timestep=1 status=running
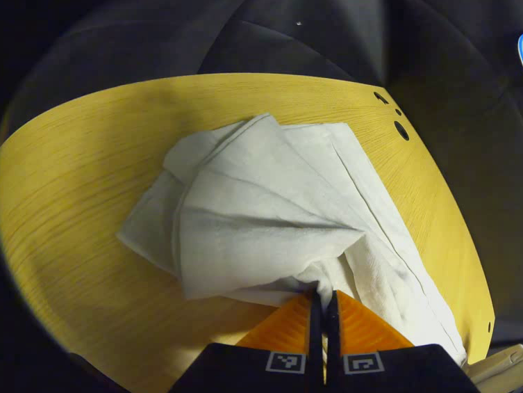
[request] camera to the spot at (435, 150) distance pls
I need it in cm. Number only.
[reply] 43.3
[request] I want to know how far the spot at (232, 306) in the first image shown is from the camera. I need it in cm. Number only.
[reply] 11.3
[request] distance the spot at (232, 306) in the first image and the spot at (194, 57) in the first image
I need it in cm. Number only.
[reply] 53.6
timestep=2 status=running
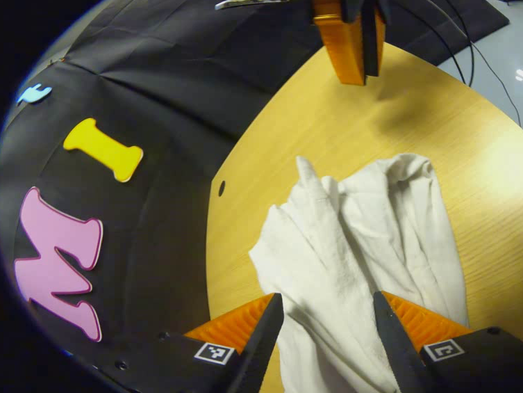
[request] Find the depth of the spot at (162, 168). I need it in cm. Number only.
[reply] 73.5
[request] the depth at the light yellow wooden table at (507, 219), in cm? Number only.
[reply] 8.2
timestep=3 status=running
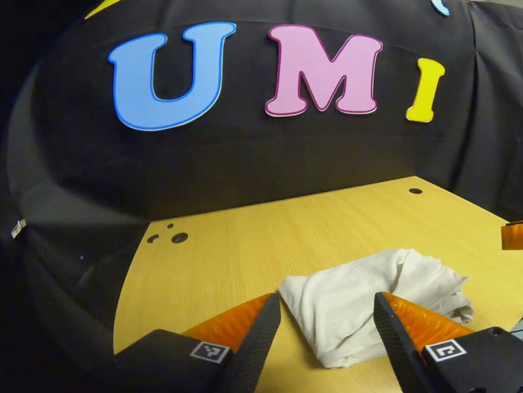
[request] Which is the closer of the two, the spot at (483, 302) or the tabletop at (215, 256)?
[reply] spot at (483, 302)
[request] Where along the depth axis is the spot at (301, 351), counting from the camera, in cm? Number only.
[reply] 26.1
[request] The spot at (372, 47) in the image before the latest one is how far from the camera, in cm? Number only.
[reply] 14.8
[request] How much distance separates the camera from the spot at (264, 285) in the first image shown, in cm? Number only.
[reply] 11.9
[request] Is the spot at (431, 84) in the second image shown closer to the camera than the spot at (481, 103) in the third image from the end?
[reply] yes
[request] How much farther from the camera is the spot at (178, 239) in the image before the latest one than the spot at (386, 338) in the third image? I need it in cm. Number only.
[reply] 53.8
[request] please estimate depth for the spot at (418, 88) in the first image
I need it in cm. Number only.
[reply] 38.2
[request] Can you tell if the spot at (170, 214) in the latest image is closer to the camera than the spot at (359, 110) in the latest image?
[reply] no
